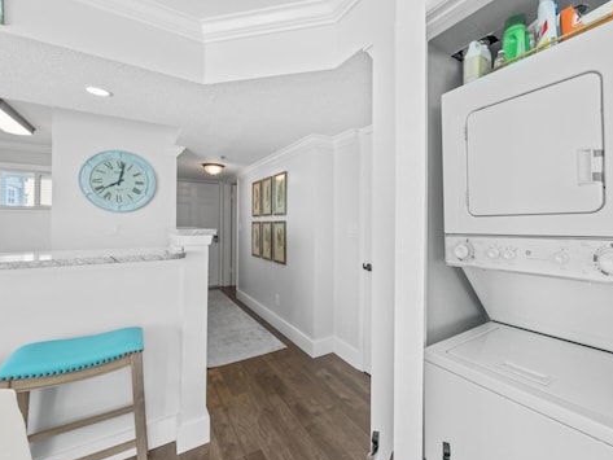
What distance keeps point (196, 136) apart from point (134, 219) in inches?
38.5

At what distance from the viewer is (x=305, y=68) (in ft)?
5.41

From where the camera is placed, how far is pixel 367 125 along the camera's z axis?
2.69 metres

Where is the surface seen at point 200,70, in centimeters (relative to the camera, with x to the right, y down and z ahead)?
(-59, -92, 186)

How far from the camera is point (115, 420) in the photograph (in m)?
1.91

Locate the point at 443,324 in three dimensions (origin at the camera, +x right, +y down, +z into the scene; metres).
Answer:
(0.53, 0.36, 1.10)

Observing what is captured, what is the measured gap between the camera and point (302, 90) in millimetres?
1991

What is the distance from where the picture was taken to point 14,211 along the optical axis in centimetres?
462

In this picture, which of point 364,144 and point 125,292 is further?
point 364,144

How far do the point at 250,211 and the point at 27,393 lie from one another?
3.69 meters

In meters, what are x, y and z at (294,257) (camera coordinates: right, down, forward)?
(-0.10, 0.32, 3.62)

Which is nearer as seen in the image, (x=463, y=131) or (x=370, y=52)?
(x=463, y=131)

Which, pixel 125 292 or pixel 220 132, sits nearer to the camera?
pixel 125 292

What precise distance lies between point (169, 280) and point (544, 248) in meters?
1.97

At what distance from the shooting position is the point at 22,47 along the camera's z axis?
65.1 inches

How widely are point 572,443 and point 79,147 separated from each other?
3.58 metres

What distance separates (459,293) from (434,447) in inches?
21.4

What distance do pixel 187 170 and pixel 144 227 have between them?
2.51 metres

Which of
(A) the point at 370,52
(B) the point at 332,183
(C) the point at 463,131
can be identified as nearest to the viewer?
(C) the point at 463,131

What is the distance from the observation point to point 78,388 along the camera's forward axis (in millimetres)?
1850

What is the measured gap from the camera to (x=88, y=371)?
1.50 meters

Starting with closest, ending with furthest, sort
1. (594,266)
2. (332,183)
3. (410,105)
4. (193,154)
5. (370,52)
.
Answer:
(410,105)
(594,266)
(370,52)
(332,183)
(193,154)

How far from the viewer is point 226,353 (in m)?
3.33
